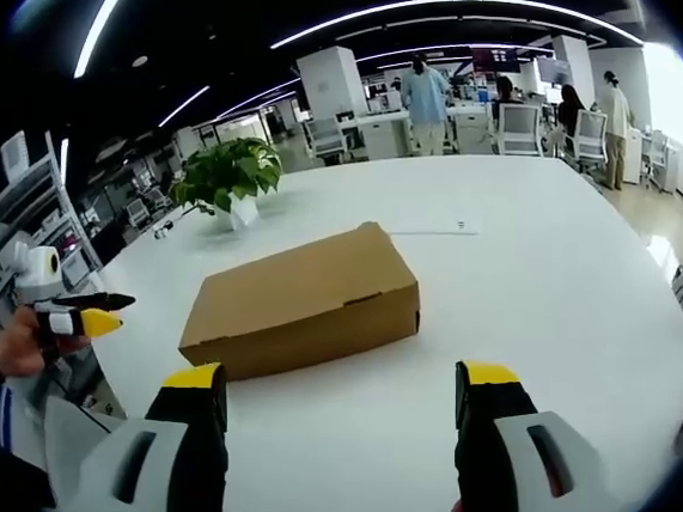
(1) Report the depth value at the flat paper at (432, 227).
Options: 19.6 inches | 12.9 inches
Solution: 19.6 inches
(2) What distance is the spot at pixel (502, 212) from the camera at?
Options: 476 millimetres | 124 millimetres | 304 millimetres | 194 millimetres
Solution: 476 millimetres
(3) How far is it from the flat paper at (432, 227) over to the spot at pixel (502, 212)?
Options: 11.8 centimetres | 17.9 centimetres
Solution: 17.9 centimetres
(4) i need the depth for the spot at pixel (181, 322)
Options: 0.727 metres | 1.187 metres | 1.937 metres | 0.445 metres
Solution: 0.445 metres
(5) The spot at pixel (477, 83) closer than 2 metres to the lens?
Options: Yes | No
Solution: No
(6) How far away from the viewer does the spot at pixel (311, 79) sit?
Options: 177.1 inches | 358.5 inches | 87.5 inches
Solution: 177.1 inches
